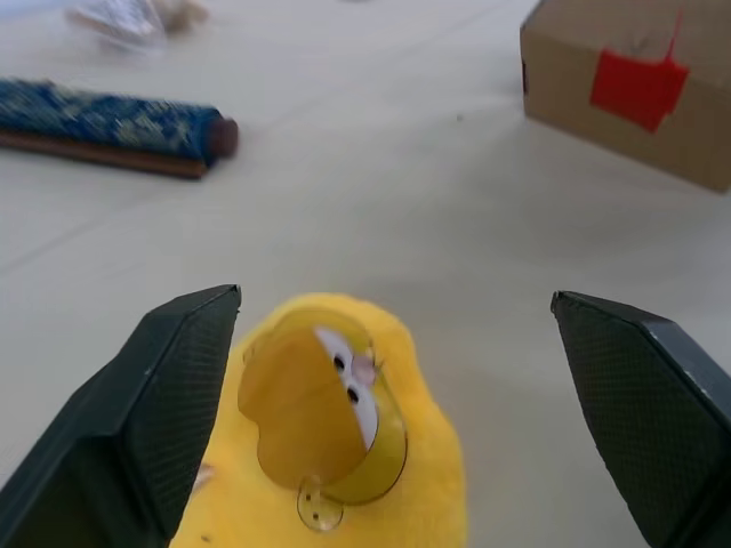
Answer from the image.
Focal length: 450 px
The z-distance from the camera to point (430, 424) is 5in.
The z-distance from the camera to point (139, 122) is 11in.
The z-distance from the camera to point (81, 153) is 11in.
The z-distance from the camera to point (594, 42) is 10in.
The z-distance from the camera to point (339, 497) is 5in.
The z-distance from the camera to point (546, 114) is 12in.
